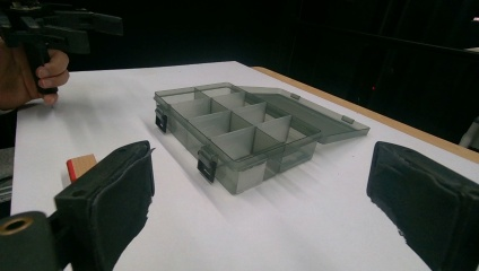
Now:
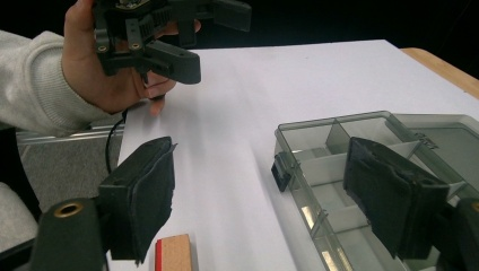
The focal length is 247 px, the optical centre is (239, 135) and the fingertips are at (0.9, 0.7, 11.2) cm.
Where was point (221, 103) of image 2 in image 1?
[111, 98]
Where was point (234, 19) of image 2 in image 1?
[110, 28]
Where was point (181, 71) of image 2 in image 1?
[75, 43]
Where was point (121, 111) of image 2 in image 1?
[12, 109]
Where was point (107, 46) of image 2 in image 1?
[10, 25]
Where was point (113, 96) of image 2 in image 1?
[3, 91]
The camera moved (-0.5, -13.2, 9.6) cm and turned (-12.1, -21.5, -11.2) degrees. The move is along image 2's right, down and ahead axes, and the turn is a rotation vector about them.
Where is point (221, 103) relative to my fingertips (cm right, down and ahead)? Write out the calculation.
Match in image 1: (111, 98)
Lens distortion: small
With the camera's turn undone = (111, 98) rotated by (12.1, 21.5, 11.2) degrees = (223, 34)
Disparity in y = 34 - 103 = -69 px
Pixels from centre = 34 - 135 = -101 px
Depth = (focal length × move down - pixels from centre × move ahead) / disparity = (247 × (-13.2) - (-101) × 9.6) / (-69) = (-3260.4 - (-969.6)) / (-69) = -2290.8 / (-69) = 33.2 cm
Right of the camera = (x - centre x) × depth / focal length = (221 - 239) × 33.2 / 247 = -2.4 cm
Down from the camera = (y - centre y) × depth / focal length = (103 - 135) × 33.2 / 247 = -4.3 cm
From the fingertips = (right, down, depth) - fingertips = (-2.4, -4.3, 33.2) - (0.9, 0.7, 11.2) = (-3.3, -5.0, 22.0) cm
Between the fingers? no
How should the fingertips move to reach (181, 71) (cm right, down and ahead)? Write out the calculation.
Match in image 1: (75, 43)
Lens distortion: small
With the camera's turn undone = (75, 43) rotated by (12.1, 21.5, 11.2) degrees = (199, -24)
Disparity in y = -24 - 71 = -95 px
Pixels from centre = -24 - 135 = -159 px
Depth = (focal length × move down - pixels from centre × move ahead) / disparity = (247 × (-13.2) - (-159) × 9.6) / (-95) = (-3260.4 - (-1526.4)) / (-95) = -1734 / (-95) = 18.3 cm
Right of the camera = (x - centre x) × depth / focal length = (181 - 239) × 18.3 / 247 = -4.3 cm
Down from the camera = (y - centre y) × depth / focal length = (71 - 135) × 18.3 / 247 = -4.7 cm
From the fingertips = (right, down, depth) - fingertips = (-4.3, -4.7, 18.3) - (0.9, 0.7, 11.2) = (-5.2, -5.4, 7.1) cm
Between the fingers? no
